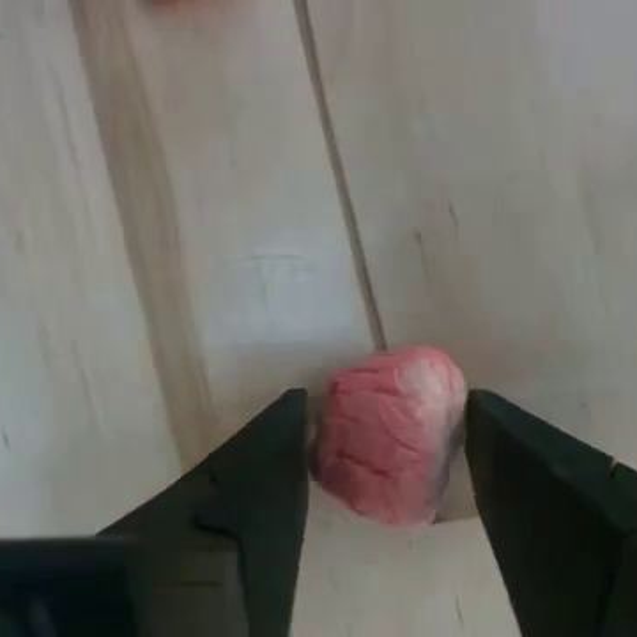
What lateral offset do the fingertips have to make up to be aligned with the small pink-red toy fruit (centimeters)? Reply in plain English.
My estimate is 0.4 cm to the left.
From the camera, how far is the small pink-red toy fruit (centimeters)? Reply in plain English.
I'd say 9.7 cm.
